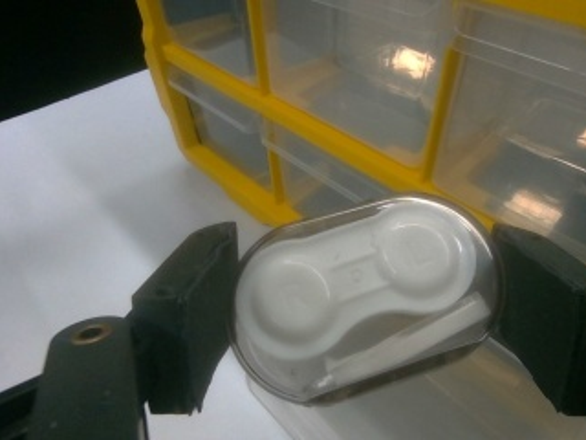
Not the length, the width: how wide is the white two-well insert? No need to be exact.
Something like 32 millimetres.

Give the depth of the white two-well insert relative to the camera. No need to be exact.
73 millimetres or so.

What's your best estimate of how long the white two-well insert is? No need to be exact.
Probably 53 millimetres.

